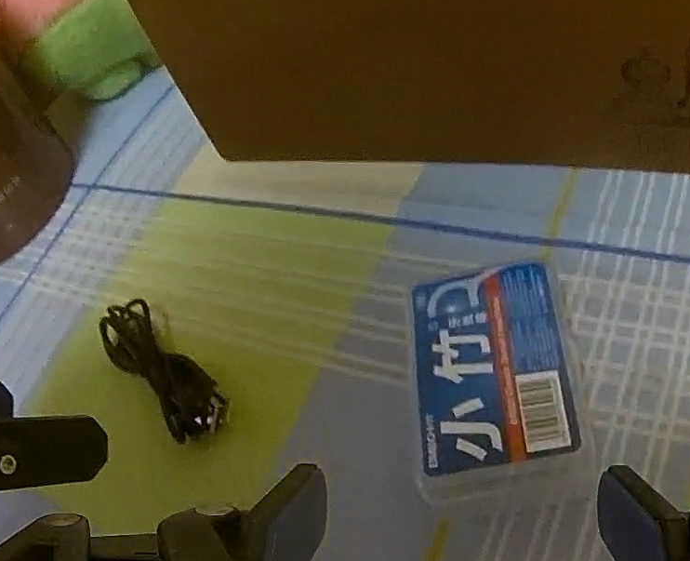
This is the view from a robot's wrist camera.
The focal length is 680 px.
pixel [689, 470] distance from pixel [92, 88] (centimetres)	45
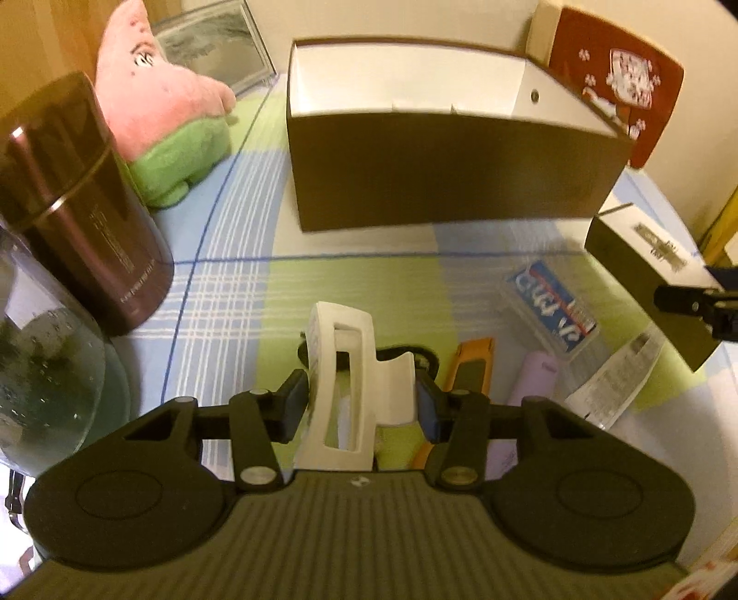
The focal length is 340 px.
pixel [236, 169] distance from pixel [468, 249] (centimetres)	27
